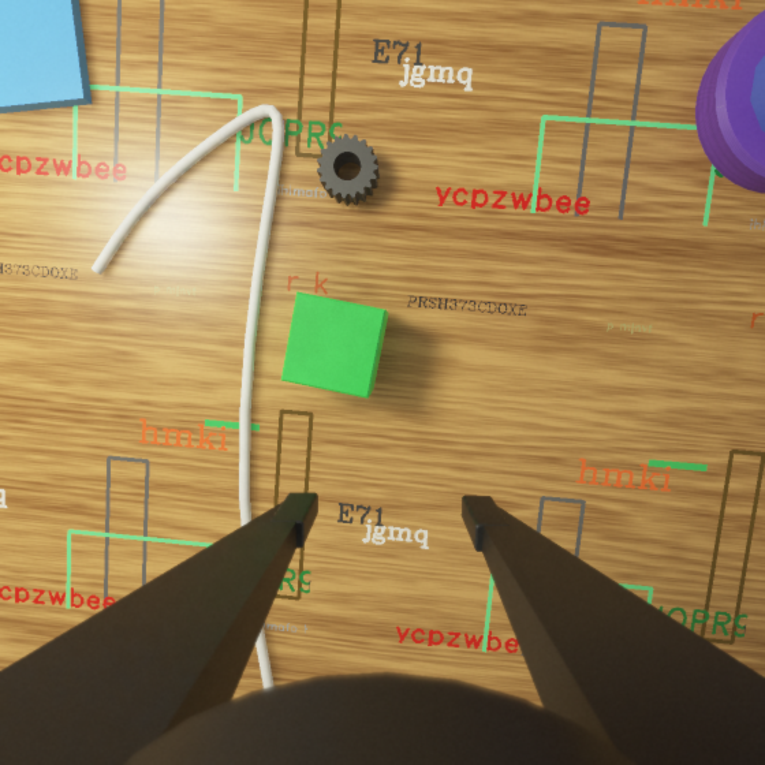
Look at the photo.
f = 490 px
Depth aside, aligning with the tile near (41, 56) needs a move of one hundred eighty-nine millimetres to the left and two hundred eight millimetres up.
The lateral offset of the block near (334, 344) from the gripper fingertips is twenty-seven millimetres to the left.
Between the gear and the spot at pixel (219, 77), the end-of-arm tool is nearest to the gear.
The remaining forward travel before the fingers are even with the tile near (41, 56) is one hundred eighteen millimetres.
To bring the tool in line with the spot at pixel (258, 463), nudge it left.
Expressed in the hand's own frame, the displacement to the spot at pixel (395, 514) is three millimetres to the right, forty-seven millimetres down and one hundred twenty-nine millimetres forward.
